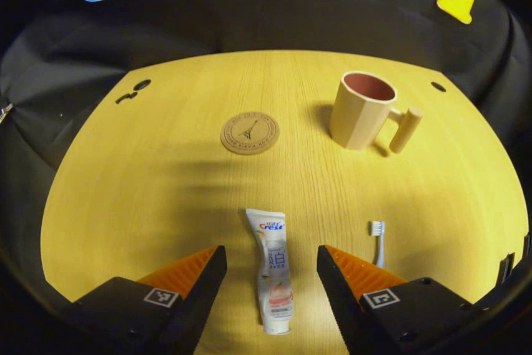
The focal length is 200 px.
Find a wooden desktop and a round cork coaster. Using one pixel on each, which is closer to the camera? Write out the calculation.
Wooden desktop: at (137, 194), depth ≈ 24.2 cm
Round cork coaster: at (250, 132), depth ≈ 30.7 cm
Comparison: 24.2 < 30.7
Answer: wooden desktop
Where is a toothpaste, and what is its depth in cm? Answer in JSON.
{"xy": [273, 269], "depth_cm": 17.3}
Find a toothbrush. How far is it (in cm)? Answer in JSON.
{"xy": [380, 252], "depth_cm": 19.3}
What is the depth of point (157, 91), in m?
0.39
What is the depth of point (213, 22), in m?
0.36
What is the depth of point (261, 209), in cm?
23.8
